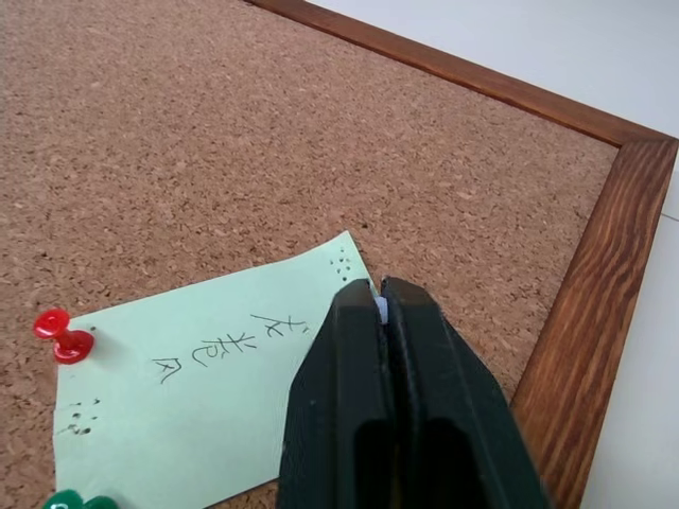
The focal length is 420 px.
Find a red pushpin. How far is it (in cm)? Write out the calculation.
Pixel: (74, 345)
Endpoints: (41, 315), (83, 357)
Size in pixels = sqrt((83 - 41)^2 + (357 - 315)^2) = 59 px
Actual size: about 1.4 cm
Distance from the camera = focal length * actual size / size in pixels = 420 * 1.4 / 59 = 10.0 cm
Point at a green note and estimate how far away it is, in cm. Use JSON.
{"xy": [171, 414], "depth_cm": 8.8}
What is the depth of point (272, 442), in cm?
8.6
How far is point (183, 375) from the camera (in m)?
0.093
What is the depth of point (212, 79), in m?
0.168
